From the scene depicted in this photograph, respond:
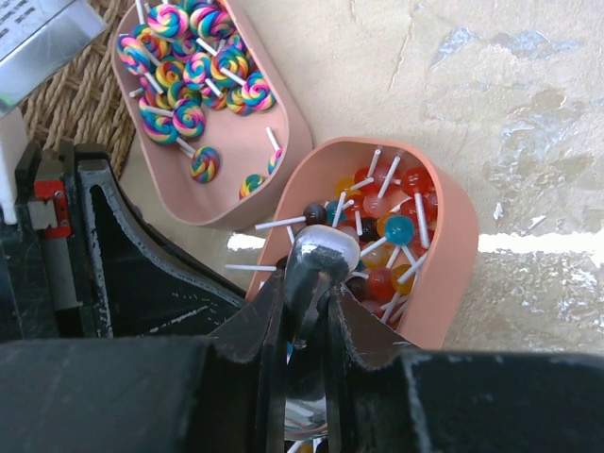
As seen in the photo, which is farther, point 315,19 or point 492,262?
point 315,19

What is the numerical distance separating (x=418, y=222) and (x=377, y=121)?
7.8 centimetres

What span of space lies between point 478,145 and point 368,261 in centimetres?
8.9

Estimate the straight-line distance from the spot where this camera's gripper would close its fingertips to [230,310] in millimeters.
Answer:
54

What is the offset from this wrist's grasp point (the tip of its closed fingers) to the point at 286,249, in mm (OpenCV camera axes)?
(-12, -8, 68)

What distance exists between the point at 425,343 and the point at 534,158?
114 mm

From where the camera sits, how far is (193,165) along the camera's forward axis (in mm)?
269

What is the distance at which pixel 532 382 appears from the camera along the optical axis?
3.2 cm

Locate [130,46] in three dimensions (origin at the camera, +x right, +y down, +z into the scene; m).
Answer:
(-0.120, -0.125, 0.247)

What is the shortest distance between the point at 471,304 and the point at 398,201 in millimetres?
66

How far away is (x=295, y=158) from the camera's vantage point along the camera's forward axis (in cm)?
21.2

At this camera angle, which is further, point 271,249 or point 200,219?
point 200,219

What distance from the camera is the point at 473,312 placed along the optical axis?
19.4 centimetres

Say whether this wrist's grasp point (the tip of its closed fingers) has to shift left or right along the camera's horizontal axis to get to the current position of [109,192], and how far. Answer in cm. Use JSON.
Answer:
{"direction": "left", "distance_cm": 6.7}

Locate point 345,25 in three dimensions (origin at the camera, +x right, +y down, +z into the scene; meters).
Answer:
(0.024, -0.137, 0.245)

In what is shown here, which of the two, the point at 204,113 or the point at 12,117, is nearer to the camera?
the point at 12,117

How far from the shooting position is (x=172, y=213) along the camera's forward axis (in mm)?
229

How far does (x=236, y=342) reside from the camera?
0.266ft

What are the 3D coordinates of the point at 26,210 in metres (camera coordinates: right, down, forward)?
(-0.085, -0.006, 0.111)

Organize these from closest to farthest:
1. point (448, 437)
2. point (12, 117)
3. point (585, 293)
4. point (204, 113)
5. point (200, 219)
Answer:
point (448, 437), point (12, 117), point (585, 293), point (200, 219), point (204, 113)

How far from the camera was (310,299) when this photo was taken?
100 millimetres

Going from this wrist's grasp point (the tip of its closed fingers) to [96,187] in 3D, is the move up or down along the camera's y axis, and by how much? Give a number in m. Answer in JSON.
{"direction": "up", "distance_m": 0.033}

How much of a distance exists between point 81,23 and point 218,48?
0.171 metres

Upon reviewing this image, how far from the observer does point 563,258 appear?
7.08 inches

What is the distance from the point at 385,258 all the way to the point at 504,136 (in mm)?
92

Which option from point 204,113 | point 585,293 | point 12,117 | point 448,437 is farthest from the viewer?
point 204,113

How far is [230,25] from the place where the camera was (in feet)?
0.815
